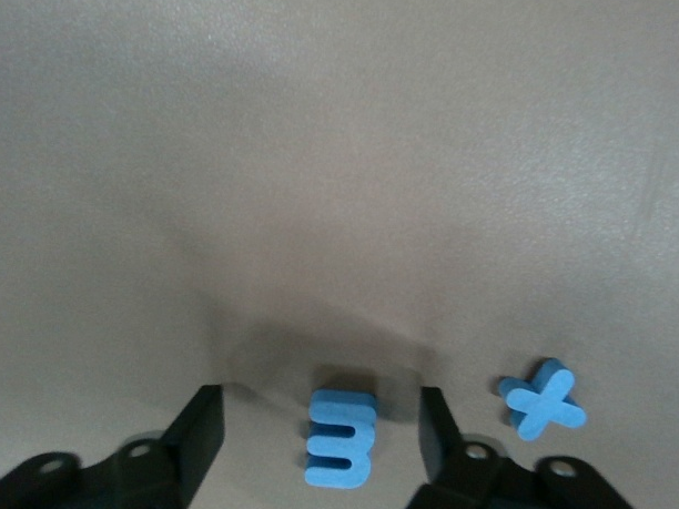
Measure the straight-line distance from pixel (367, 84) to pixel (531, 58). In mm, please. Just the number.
50
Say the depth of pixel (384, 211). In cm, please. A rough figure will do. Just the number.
14
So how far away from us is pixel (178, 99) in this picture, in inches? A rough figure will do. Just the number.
5
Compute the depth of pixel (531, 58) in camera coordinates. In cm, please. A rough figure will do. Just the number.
13
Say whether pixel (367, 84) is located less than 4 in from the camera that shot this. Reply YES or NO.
NO
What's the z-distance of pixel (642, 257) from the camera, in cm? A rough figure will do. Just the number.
14
